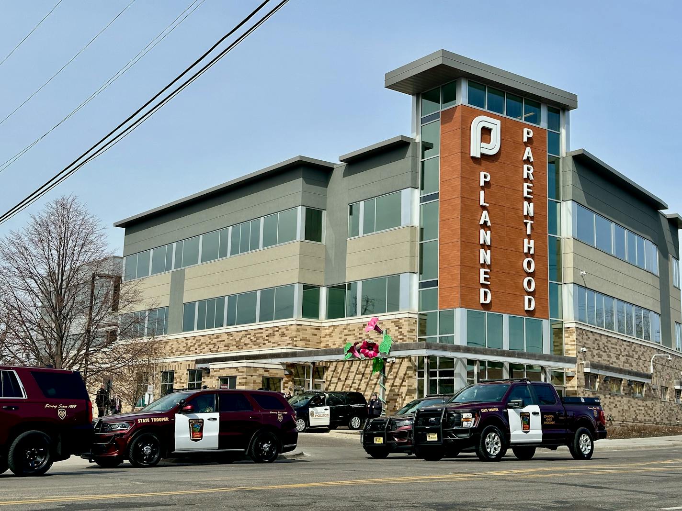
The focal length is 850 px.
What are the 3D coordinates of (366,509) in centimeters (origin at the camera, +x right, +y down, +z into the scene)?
(30, 304, 1009)

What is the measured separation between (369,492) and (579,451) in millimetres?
11244

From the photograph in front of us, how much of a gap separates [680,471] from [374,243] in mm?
29764

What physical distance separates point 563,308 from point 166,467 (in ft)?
105

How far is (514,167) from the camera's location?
4528cm

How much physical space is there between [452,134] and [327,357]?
43.7ft

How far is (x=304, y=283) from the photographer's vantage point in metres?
48.4

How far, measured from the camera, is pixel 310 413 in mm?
34938

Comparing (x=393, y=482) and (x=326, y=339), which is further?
(x=326, y=339)

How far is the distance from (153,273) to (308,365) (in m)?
19.5

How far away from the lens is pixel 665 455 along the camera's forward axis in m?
24.9

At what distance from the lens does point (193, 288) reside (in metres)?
56.9

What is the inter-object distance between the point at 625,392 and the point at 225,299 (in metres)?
25.0

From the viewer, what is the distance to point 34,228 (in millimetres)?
36500

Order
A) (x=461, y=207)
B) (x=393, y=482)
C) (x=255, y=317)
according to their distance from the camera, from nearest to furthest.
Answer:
(x=393, y=482)
(x=461, y=207)
(x=255, y=317)

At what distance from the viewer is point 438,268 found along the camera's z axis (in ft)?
142

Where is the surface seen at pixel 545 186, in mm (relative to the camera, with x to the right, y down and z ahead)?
(11307, -3822, 46688)

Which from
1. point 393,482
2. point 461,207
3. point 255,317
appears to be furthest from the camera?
point 255,317

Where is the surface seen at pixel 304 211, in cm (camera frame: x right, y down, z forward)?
(-209, -256, 4884)

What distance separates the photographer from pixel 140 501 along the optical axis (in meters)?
10.6

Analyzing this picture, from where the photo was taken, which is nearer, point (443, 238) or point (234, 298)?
point (443, 238)

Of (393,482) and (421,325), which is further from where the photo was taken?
(421,325)

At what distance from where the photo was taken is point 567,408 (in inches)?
843
